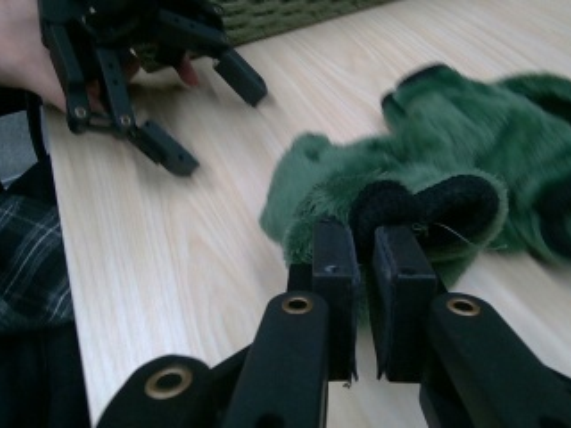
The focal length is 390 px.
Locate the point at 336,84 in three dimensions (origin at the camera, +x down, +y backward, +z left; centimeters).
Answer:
(-10.4, -30.8, -4.1)

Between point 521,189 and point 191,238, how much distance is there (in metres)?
0.180

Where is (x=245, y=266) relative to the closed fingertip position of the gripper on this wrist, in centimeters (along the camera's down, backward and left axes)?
(2.3, -10.5, 4.0)

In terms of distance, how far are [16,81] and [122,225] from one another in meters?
0.115

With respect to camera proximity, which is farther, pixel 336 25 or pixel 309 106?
pixel 336 25

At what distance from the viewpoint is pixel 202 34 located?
0.880ft

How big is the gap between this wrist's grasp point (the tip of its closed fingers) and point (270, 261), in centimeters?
11.0

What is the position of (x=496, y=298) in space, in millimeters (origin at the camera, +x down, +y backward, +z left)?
(43, -187, -107)

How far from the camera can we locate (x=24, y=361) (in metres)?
0.271

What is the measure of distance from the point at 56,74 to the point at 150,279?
0.141 metres

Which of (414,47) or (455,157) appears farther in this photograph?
(414,47)

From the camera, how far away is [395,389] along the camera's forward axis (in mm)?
168

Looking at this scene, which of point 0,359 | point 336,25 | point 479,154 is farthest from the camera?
point 336,25

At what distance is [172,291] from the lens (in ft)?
0.697

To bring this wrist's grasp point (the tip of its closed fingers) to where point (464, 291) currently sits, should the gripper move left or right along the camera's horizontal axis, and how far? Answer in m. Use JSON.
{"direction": "right", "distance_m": 0.073}

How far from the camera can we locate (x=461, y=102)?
0.211 m

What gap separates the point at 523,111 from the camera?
0.188m

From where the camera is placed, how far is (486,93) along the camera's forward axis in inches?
8.37

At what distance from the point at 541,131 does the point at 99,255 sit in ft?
0.813

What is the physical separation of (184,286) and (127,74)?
7.10 inches

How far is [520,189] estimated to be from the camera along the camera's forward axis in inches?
7.15

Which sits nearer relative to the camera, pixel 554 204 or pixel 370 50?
pixel 554 204

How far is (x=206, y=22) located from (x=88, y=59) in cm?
8.5

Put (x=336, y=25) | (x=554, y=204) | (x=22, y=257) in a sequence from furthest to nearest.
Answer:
(x=336, y=25)
(x=22, y=257)
(x=554, y=204)

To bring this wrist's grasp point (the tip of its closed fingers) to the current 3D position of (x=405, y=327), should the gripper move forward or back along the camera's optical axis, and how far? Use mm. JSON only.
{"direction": "back", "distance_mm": 39}

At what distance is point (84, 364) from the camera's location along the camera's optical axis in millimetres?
194

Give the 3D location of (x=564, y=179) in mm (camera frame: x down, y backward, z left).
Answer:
(-16, -167, -129)
